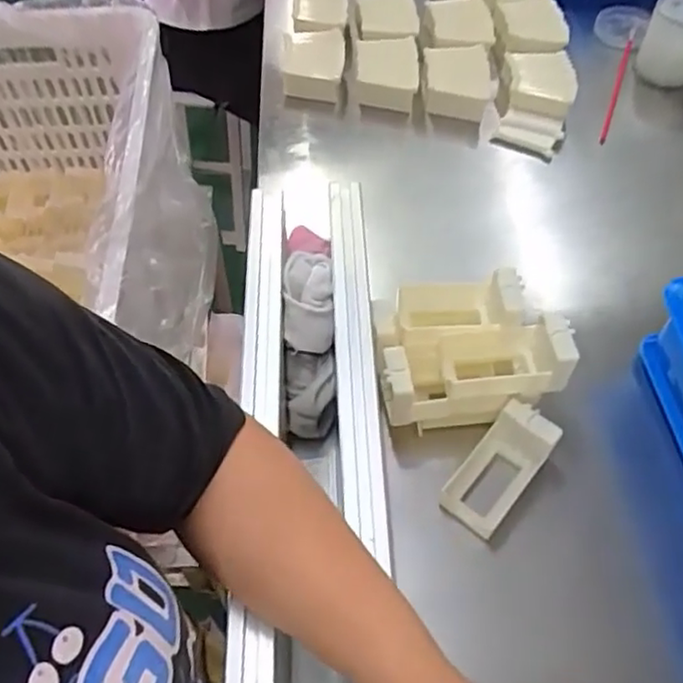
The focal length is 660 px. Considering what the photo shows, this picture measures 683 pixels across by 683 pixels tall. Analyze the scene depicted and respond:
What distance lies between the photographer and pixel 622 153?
3.320ft

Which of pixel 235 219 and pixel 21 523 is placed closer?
pixel 21 523

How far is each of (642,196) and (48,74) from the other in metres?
0.913

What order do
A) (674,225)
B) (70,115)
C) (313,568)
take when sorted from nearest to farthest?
1. (313,568)
2. (70,115)
3. (674,225)

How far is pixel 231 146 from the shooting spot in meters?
1.865

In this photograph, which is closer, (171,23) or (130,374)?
(130,374)

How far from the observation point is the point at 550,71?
0.897 m

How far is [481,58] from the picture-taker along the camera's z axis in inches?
34.83

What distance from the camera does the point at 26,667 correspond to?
216 mm

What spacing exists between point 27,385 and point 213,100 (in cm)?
128.3

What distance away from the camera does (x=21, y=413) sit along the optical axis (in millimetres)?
235

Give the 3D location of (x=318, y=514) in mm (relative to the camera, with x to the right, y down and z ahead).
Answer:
(-13, 95, 367)

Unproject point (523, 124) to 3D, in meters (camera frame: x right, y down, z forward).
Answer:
(0.236, -0.283, 0.870)

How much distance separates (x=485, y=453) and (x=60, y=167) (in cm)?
73.6

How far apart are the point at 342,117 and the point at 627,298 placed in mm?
649

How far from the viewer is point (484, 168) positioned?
3.011ft

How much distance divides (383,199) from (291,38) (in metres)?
0.286

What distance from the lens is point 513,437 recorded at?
58.3 centimetres

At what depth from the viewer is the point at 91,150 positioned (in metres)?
0.931

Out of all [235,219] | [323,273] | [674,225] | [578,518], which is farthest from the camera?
[235,219]

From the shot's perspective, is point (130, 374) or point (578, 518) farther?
point (578, 518)

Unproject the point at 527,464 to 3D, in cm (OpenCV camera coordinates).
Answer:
(16.0, 10.6, 58.3)

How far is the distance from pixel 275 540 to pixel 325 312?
0.781 feet
